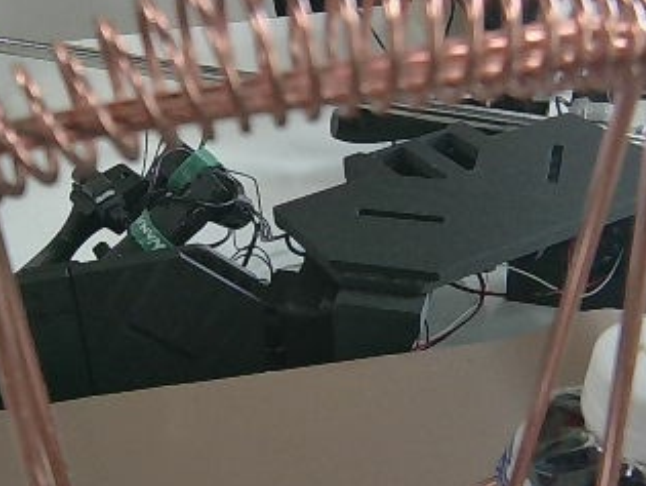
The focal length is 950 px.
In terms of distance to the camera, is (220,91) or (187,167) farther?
(187,167)

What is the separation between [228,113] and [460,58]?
0.028 meters

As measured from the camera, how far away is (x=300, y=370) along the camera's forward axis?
20.42 inches

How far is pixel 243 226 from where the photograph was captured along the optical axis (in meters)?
0.685

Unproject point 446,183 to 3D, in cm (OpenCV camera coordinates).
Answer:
(7.9, -3.9, 62.9)

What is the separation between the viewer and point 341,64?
11.3 centimetres

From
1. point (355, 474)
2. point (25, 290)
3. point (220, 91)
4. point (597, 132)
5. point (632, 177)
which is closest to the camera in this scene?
point (220, 91)

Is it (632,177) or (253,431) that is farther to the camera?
(632,177)

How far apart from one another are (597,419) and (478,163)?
437mm

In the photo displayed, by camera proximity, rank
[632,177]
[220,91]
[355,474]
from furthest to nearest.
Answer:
[632,177]
[355,474]
[220,91]

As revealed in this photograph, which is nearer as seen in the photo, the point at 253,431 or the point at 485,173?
the point at 253,431

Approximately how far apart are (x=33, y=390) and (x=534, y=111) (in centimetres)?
76.7

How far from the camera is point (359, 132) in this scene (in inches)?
33.96

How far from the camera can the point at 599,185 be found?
14.7 cm

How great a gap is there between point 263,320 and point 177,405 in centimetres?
8.8

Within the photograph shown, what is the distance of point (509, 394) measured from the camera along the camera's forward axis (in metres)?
0.507

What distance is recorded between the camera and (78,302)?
524 mm

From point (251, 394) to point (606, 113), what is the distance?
466mm

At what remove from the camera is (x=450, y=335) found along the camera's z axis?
63.9 cm

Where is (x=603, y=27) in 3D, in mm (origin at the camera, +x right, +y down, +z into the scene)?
(34, -26, 118)

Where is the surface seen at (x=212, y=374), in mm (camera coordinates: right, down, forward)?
(-67, 80, 577)

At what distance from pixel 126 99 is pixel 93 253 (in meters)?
0.592

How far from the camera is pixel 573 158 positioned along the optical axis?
64.8cm
